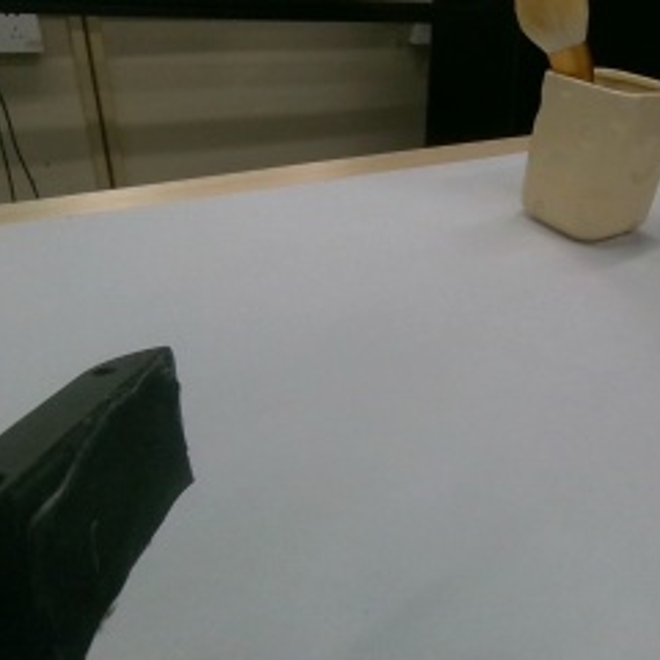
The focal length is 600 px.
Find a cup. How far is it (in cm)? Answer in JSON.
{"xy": [606, 119], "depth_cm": 39.7}
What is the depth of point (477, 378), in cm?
29.5
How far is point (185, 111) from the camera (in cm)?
146.7
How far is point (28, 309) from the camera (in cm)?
30.7
